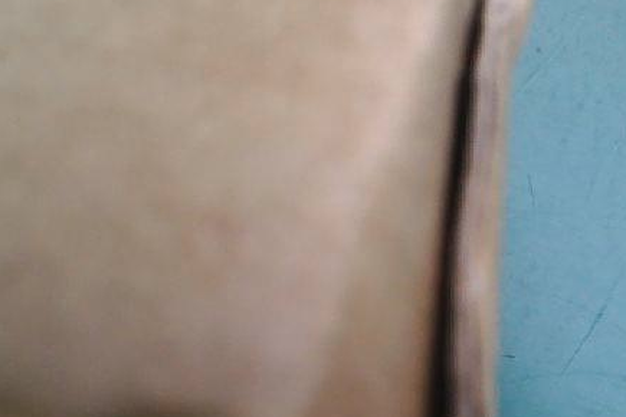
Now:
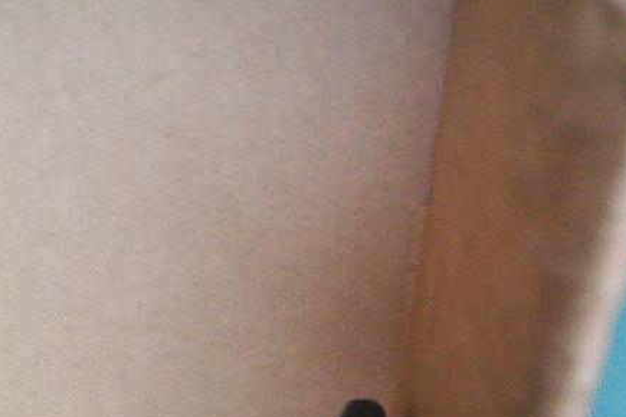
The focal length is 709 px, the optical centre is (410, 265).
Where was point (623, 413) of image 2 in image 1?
[548, 182]
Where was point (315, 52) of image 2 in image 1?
out of view
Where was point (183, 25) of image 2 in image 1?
out of view
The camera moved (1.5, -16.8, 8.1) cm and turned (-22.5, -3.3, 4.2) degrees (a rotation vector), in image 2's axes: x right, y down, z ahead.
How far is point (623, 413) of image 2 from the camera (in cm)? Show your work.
In image 1: (548, 182)
Lens distortion: small
With the camera's turn undone = (548, 182) rotated by (22.5, 3.3, -4.2) degrees = (595, -148)
Disparity in y = -148 - 413 = -561 px
Pixels from centre = -148 - 265 = -413 px
Depth = (focal length * move down - pixels from centre * move ahead) / disparity = (709 * (-16.8) - (-413) * 8.1) / (-561) = (-11911.2 - (-3345.3)) / (-561) = -8565.9 / (-561) = 15.3 cm
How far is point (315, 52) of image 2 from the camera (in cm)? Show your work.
In image 1: out of view, so can't triangulate
Depth: about 14.0 cm
